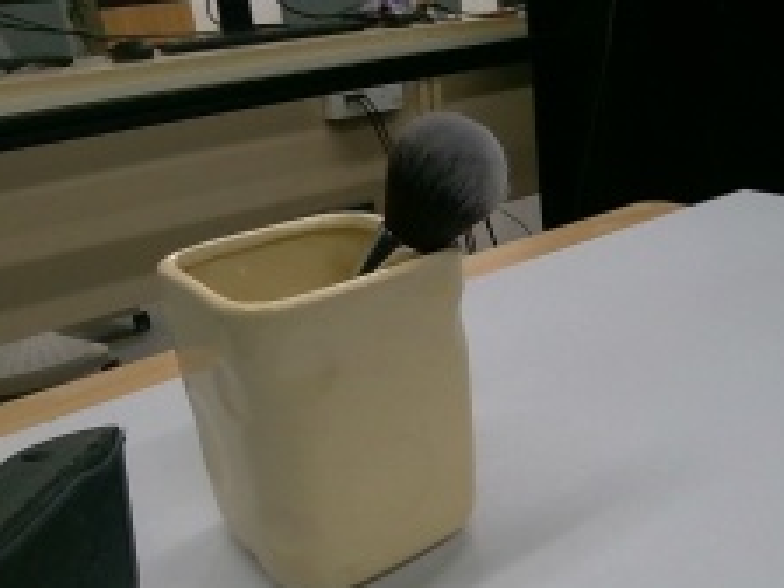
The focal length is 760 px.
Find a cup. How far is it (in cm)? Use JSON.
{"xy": [327, 400], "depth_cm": 22.2}
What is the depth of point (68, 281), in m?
1.39
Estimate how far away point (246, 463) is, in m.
0.24
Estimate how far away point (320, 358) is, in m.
0.21
